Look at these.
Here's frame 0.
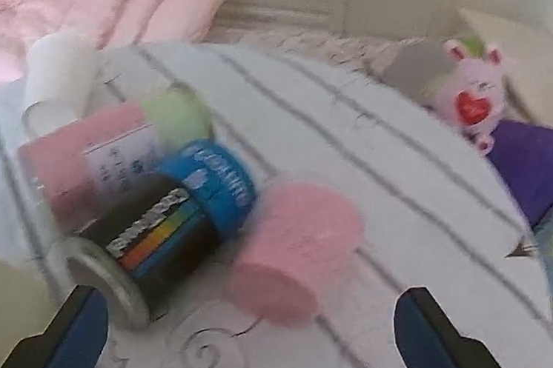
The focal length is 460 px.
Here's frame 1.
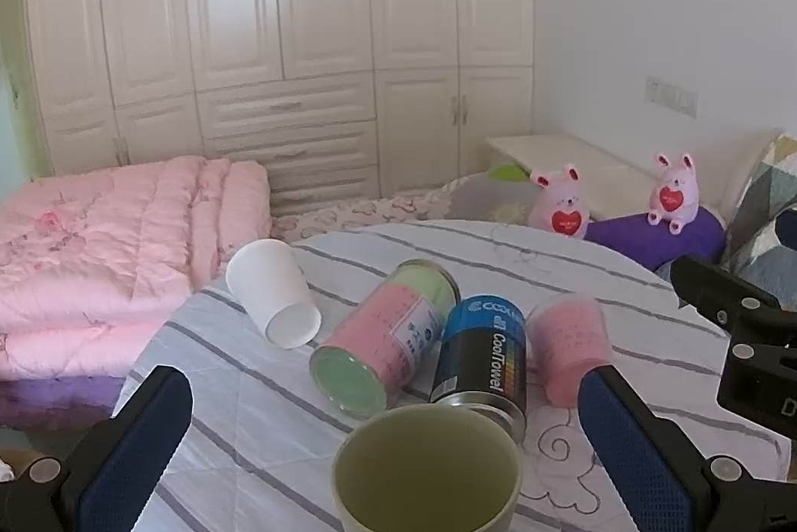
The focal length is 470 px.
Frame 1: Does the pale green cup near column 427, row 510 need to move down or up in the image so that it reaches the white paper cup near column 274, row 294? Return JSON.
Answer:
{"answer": "up"}
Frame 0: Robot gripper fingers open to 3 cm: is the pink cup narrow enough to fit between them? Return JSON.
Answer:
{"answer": false}
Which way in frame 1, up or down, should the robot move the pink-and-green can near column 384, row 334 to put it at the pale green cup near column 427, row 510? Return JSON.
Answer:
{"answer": "down"}
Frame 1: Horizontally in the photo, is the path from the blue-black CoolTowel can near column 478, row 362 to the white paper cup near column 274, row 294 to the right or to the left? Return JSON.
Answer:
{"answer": "left"}
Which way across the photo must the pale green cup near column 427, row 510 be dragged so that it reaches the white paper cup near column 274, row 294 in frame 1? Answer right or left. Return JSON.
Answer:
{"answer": "left"}
